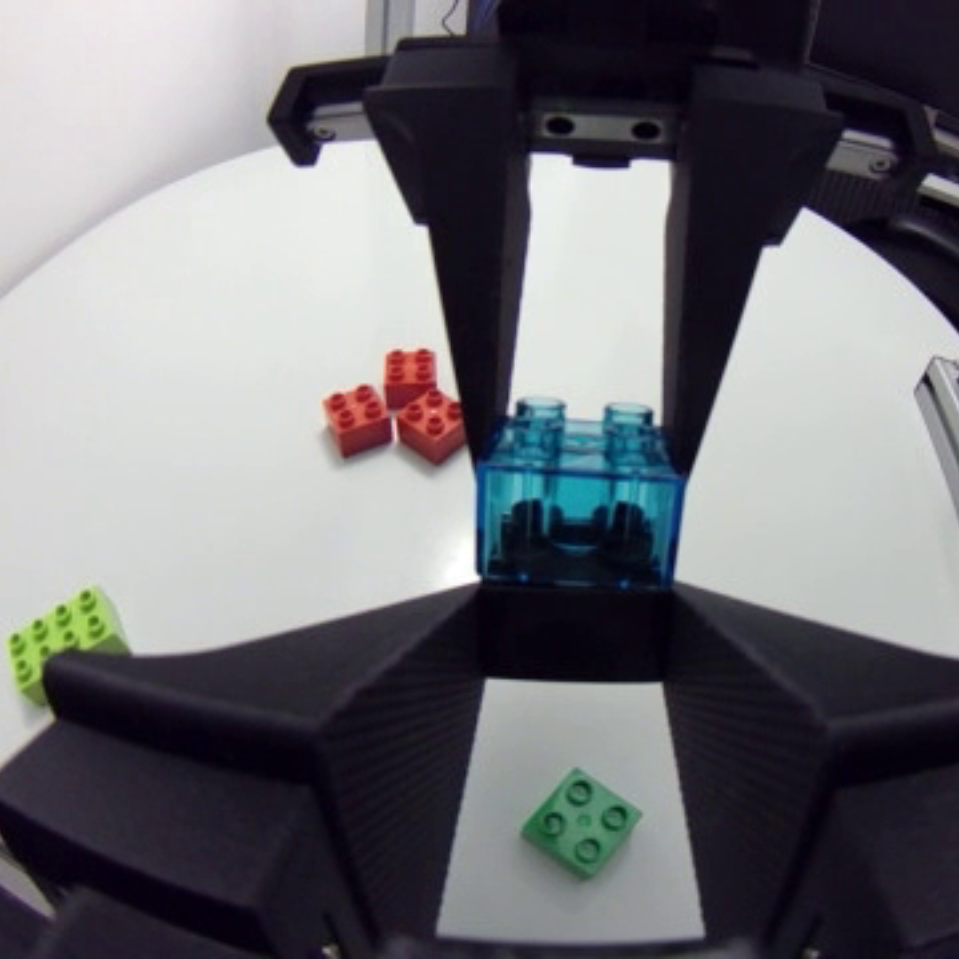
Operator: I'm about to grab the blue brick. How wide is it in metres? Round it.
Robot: 0.03
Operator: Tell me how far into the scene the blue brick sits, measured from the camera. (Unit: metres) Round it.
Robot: 0.10
